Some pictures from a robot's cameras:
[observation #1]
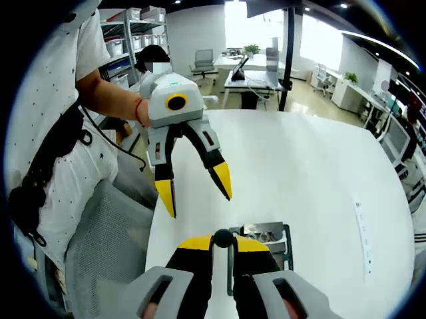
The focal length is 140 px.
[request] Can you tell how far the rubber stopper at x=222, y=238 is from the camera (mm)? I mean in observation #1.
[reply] 117
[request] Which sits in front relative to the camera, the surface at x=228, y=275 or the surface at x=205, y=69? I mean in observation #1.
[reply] surface at x=228, y=275
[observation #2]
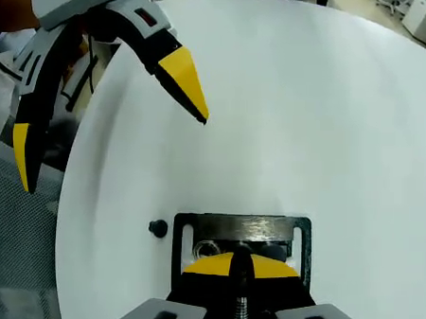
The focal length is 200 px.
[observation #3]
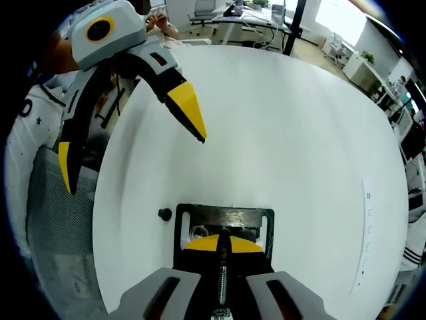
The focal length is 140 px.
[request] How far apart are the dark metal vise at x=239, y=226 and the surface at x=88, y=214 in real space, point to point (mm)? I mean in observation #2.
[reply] 190
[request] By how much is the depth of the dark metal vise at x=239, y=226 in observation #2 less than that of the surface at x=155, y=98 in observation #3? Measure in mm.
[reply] 112
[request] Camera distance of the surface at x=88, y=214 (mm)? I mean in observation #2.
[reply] 213
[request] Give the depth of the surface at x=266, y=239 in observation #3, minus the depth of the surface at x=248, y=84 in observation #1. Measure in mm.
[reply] -384
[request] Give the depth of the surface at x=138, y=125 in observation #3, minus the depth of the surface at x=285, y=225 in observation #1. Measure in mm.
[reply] -38
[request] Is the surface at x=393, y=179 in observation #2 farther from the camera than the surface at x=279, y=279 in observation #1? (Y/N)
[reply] Y
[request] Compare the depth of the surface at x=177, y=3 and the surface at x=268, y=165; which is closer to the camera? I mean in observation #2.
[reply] surface at x=268, y=165
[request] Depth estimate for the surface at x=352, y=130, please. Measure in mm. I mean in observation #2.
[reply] 219
